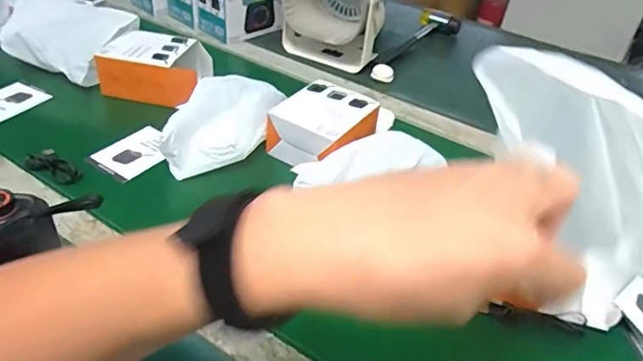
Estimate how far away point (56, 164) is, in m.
0.562
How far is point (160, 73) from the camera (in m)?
0.688
